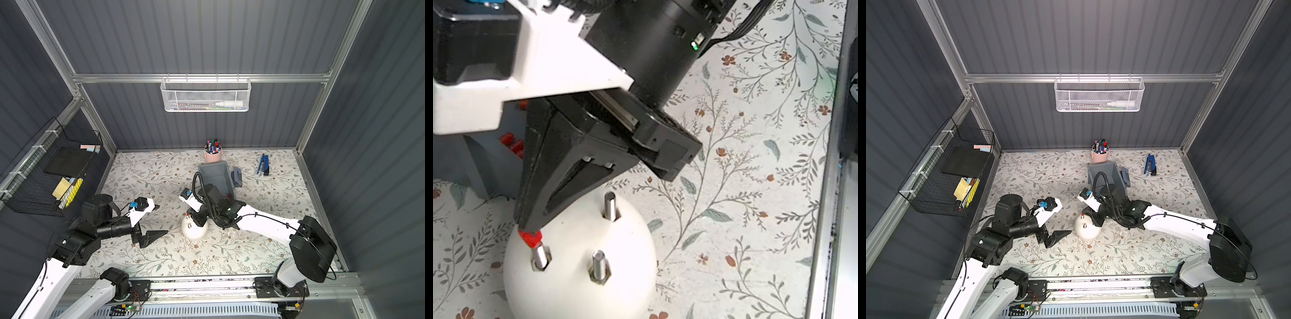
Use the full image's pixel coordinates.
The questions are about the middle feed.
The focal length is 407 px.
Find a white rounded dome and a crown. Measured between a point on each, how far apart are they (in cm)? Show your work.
White rounded dome: at (581, 299), depth ≈ 26.5 cm
Crown: at (611, 204), depth ≈ 28.3 cm
Gap in the image plane ≈ 5.8 cm
Depth gap = 28.3 - 26.5 = 1.8 cm
Distance = √(gap in the image plane² + depth gap²) = √(5.8² + 1.8²) = 6.1 cm
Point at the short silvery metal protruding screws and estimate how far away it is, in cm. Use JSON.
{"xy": [540, 256], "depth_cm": 26.4}
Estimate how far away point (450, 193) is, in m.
0.430
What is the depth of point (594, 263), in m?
0.258
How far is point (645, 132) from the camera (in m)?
0.184
